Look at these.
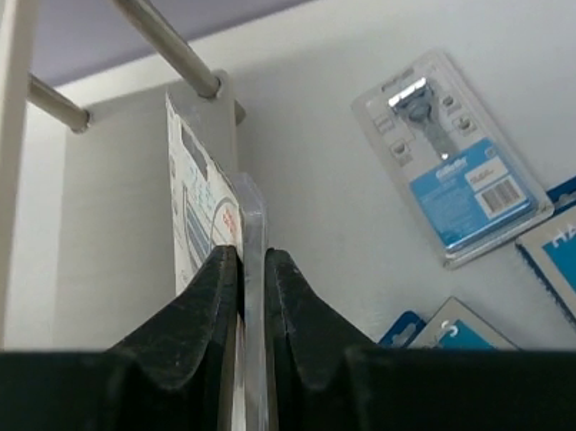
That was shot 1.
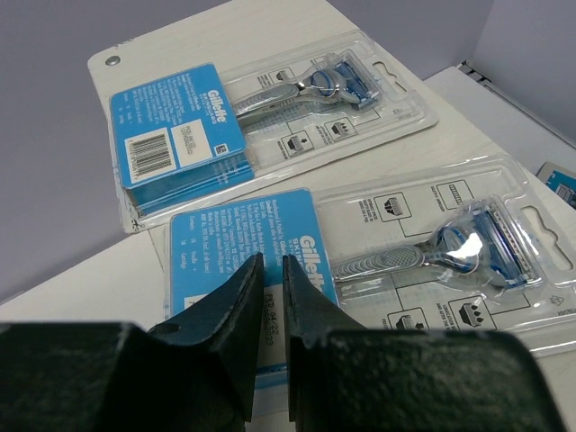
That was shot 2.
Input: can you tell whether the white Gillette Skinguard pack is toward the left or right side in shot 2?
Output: Left.
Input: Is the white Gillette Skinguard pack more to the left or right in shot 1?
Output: Right.
